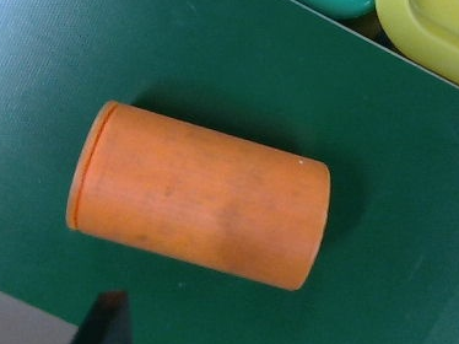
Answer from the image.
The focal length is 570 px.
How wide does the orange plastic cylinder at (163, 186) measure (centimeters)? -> 4.3 centimeters
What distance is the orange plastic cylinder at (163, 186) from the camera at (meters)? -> 0.181 meters
